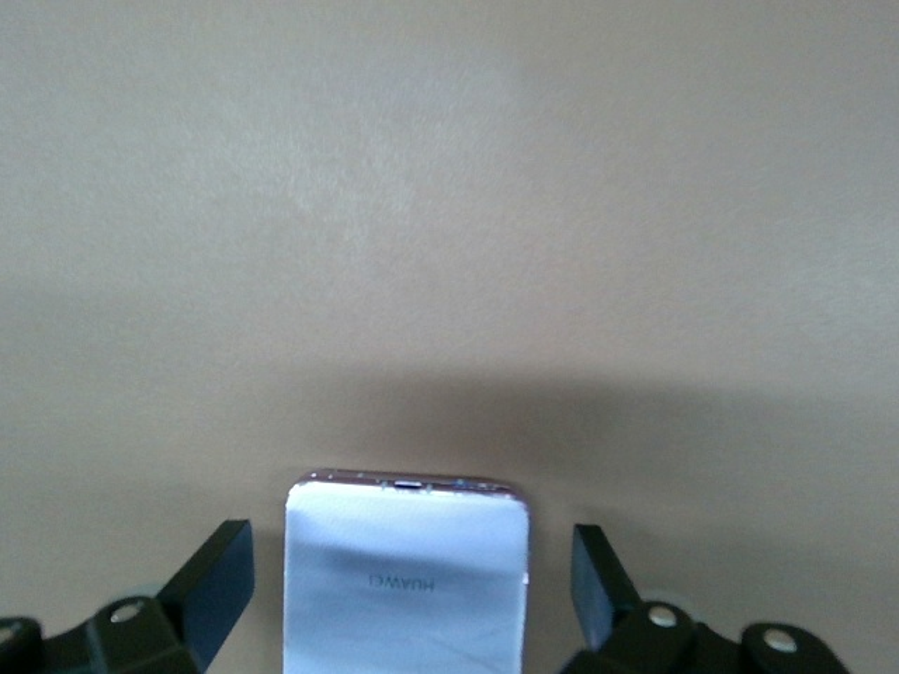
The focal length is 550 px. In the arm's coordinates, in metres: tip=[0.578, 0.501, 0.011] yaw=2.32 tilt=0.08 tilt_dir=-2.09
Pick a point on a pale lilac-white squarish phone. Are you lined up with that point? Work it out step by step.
Pale lilac-white squarish phone: at (408, 576)
Where the gripper would land: (417, 535)
Error right in the picture ≈ -0.002 m
Error up in the picture ≈ -0.013 m
Picture right, in the arm's axes = (cos(yaw), sin(yaw)) = (cos(2.32), sin(2.32)) = (-0.681, 0.732)
Picture up, in the arm's axes = (-sin(yaw), cos(yaw)) = (-0.732, -0.681)
Move = error right · picture right + error up · picture up = -0.002 · (-0.681, 0.732) + (-0.013) · (-0.732, -0.681) = (0.011, 0.007) m
New position = tip + move = (0.578, 0.501) + (0.011, 0.007) = (0.589, 0.508) m
Distance to move = √(0.011² + 0.007²) = 0.013 m
Lined up (within 0.02 m)? 0.013 < 0.02, so yes
